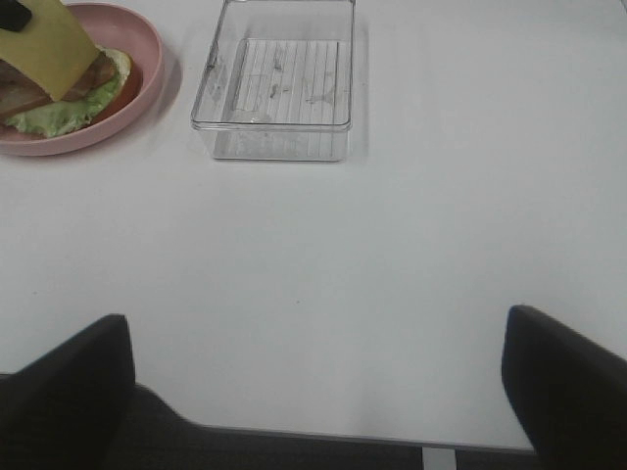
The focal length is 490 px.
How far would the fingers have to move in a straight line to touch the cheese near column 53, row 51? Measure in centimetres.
Approx. 41.5cm.
